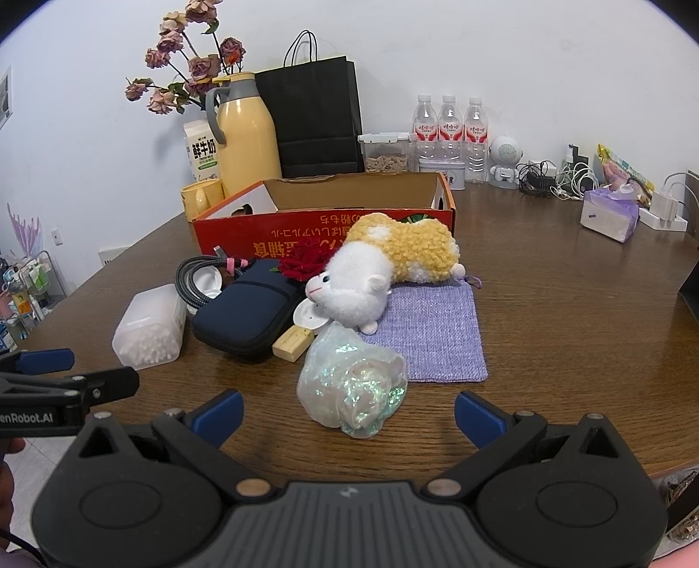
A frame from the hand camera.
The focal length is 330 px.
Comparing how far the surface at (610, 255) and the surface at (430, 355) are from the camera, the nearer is the surface at (430, 355).
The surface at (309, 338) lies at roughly 26.5 cm from the camera.
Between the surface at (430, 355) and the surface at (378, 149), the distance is 58.4 cm.
